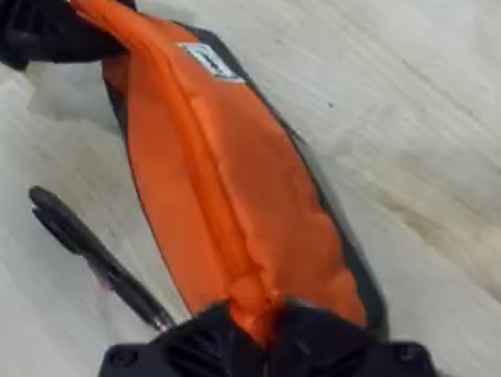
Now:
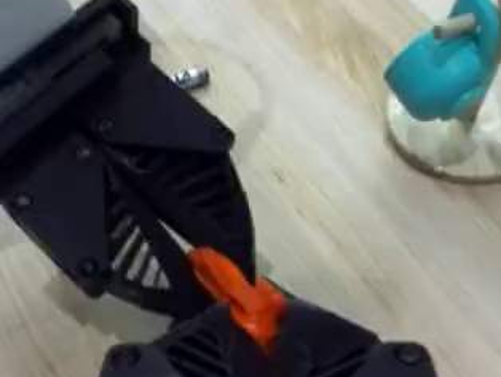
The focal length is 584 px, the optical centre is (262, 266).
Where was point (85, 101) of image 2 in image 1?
out of view
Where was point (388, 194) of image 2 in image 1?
out of view
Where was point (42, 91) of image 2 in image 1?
out of view
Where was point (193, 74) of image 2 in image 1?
out of view
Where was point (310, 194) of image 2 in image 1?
out of view
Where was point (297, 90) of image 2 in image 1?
out of view
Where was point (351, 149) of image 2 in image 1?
out of view
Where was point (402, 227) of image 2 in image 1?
out of view
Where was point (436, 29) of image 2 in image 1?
out of view
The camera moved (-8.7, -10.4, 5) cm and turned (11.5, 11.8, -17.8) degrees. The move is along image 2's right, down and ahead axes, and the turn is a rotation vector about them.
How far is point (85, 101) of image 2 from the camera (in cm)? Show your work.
In image 1: out of view, so can't triangulate
Estimated depth ≈ 23.3 cm
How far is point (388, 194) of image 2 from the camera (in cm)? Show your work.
In image 1: out of view, so can't triangulate
Estimated depth ≈ 36.0 cm
